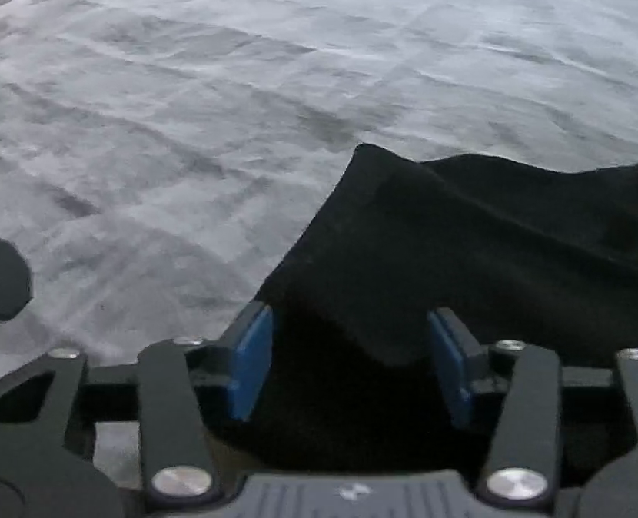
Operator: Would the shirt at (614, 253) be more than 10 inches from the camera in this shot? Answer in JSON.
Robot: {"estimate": false}
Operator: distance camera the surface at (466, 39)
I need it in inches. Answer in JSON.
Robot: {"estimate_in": 14}
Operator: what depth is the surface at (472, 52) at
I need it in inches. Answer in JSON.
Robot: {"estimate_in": 13}
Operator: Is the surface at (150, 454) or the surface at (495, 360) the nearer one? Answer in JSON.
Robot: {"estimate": "surface at (150, 454)"}
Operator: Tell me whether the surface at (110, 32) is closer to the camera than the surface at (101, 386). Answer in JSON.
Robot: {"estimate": false}
